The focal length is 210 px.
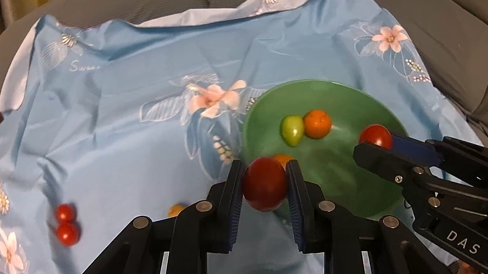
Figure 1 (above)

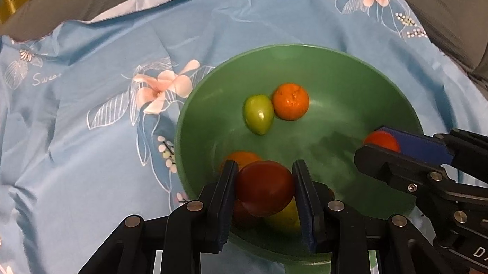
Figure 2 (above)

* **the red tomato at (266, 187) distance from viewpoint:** 9.8 centimetres
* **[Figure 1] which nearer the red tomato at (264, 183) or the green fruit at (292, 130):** the red tomato
